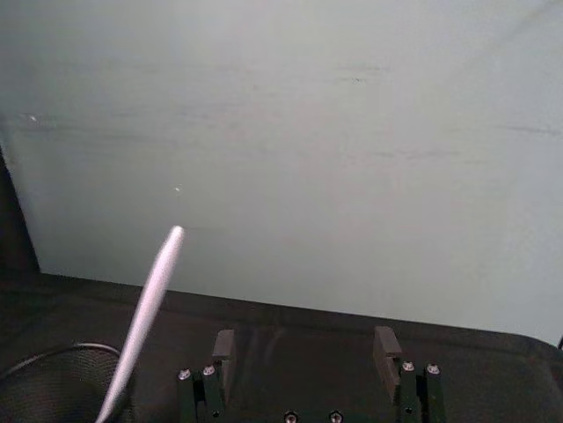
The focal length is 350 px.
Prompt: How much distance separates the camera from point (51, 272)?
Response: 0.92 m

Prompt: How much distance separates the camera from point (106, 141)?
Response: 0.75 m

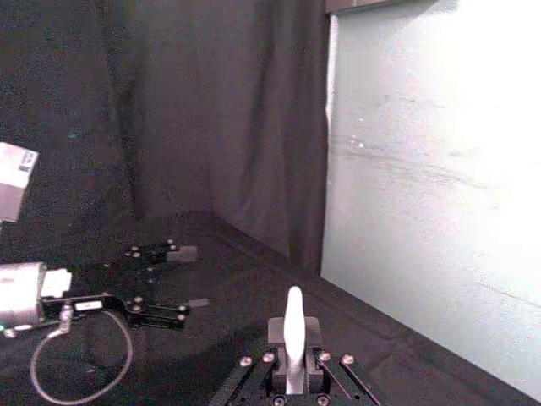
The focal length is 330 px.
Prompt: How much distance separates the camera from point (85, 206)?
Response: 0.71 m

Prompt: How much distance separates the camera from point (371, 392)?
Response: 0.11 m

